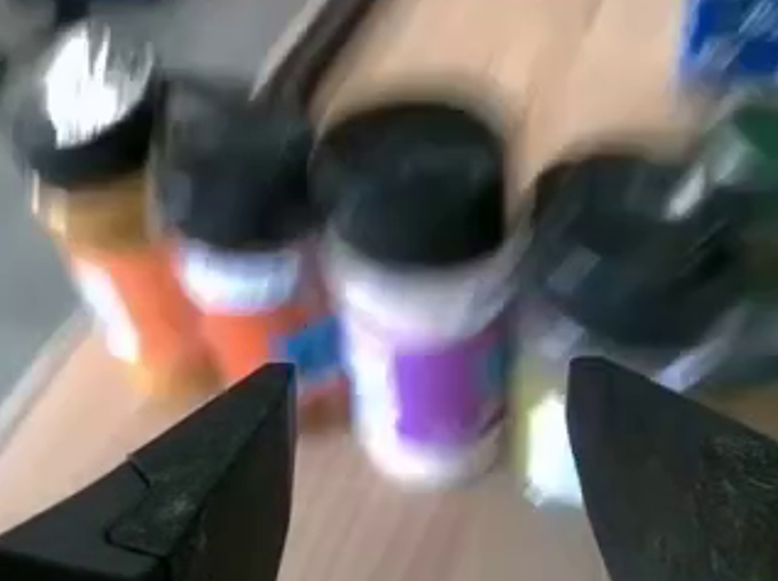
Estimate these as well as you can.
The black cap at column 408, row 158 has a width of 3.9 cm.
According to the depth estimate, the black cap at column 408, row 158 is 16.2 cm from the camera.
